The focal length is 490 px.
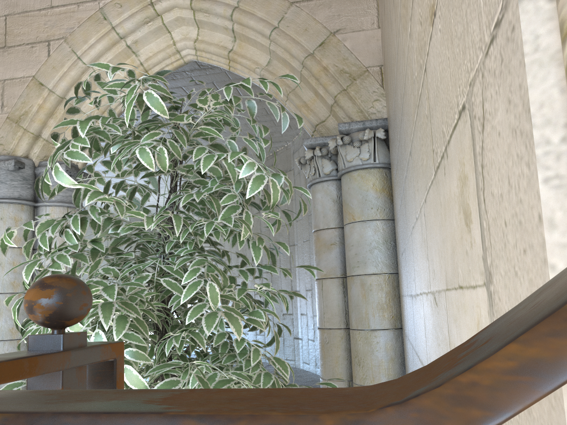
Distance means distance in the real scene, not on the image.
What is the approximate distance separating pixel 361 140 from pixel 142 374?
1444 millimetres

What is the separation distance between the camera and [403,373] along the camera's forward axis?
6.68 ft

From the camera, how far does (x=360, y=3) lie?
2.30 metres

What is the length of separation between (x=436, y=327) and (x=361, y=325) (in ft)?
4.72

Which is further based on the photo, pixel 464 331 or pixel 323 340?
pixel 323 340

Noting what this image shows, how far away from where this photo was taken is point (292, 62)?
7.90 feet

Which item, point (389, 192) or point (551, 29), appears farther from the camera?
point (389, 192)

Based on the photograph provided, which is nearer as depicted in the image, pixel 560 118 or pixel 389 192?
pixel 560 118

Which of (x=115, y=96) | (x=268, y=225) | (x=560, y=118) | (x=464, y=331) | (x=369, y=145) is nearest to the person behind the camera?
(x=560, y=118)

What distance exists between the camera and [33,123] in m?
2.57

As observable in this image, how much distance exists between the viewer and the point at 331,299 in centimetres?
226

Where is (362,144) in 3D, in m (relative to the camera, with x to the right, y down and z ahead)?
(0.35, -0.40, 2.14)

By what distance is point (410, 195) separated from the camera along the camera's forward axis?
101cm

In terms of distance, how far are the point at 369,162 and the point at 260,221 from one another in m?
6.13

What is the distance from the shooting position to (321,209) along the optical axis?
2.34 metres

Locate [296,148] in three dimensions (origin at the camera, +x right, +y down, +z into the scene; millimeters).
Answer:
(191, -1281, 7189)

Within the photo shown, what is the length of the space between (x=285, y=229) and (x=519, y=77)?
7.27 metres

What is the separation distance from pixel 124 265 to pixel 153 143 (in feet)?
0.87

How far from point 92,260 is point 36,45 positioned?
6.97 ft

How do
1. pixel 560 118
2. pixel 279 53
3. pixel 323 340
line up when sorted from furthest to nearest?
pixel 279 53
pixel 323 340
pixel 560 118

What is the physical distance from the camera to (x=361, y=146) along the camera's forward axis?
214 centimetres

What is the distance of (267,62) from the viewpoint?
2.53m

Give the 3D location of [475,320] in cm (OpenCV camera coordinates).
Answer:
(15, 7, 38)
